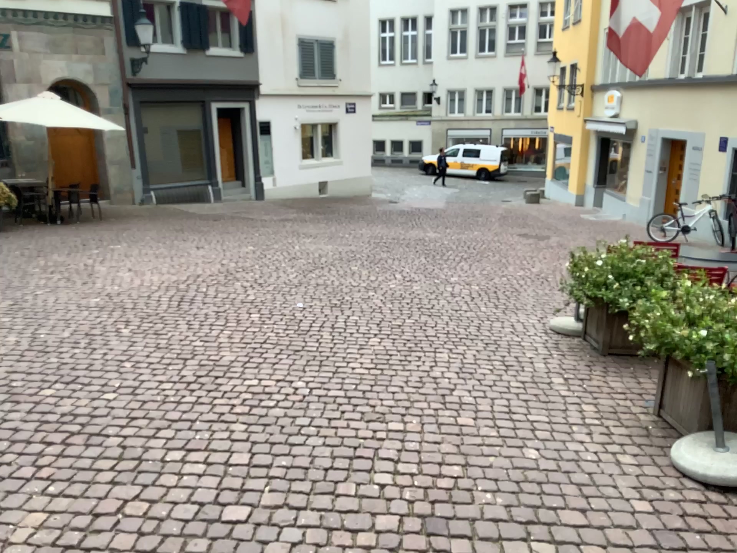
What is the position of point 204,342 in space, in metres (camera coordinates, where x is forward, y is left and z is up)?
(4.57, 1.20, -0.50)

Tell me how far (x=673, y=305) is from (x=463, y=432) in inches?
52.5

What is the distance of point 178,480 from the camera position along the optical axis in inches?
105

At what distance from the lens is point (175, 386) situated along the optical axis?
3.72m

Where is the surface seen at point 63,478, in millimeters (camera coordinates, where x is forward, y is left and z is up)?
(2662, 1324, -891)

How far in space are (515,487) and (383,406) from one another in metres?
1.03

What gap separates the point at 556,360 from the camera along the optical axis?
14.8 feet

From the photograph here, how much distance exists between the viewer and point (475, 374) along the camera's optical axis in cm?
415

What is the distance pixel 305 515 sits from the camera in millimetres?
2459

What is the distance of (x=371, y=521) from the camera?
2438 millimetres

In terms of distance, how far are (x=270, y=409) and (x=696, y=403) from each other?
2.34m

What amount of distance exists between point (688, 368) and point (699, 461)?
0.54 meters

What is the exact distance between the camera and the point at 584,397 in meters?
3.81

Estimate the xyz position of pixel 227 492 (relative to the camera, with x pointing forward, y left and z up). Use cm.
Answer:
(260, 58, -93)

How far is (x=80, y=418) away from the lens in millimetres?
3240

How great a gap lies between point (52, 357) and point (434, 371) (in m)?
2.62

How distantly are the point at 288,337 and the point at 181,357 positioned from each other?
2.96ft

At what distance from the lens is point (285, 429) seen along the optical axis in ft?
10.6
